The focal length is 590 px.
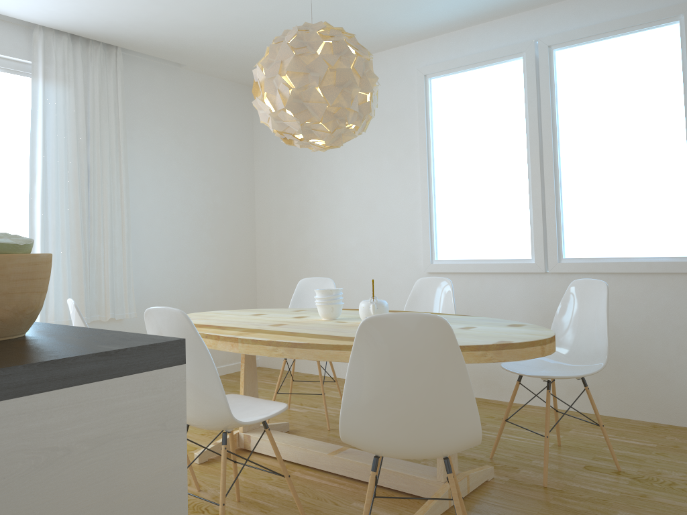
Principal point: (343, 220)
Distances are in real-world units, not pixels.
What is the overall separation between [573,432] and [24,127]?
4.10 meters

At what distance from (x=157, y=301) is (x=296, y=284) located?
122cm

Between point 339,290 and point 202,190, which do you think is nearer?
point 339,290

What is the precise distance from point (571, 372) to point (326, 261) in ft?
8.58

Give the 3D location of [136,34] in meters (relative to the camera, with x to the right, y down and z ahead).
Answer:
(-1.51, -1.36, 4.34)

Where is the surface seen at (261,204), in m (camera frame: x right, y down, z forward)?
(-0.78, -0.15, 5.69)

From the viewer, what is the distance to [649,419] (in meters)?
3.58

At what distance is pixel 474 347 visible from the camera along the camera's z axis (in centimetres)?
216

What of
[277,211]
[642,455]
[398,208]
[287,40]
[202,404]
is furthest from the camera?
[277,211]

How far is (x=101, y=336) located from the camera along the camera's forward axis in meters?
0.99

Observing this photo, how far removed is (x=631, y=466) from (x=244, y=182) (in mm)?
3953

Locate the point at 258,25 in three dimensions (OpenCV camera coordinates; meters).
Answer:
(-0.61, -1.39, 4.24)

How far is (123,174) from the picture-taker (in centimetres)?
458

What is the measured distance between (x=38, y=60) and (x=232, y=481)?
3140 millimetres

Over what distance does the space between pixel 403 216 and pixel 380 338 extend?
9.94 feet

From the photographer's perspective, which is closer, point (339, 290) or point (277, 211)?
point (339, 290)

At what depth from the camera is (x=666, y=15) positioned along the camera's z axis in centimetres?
353

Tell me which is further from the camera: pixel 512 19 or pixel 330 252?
pixel 330 252

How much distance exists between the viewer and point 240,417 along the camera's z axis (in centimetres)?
230

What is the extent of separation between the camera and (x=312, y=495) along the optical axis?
8.64 feet

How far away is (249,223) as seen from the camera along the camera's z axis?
5675mm

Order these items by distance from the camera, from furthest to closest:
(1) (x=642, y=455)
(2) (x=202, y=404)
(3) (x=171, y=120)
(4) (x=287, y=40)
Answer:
(3) (x=171, y=120) > (1) (x=642, y=455) > (4) (x=287, y=40) > (2) (x=202, y=404)

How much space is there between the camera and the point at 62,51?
14.0 ft
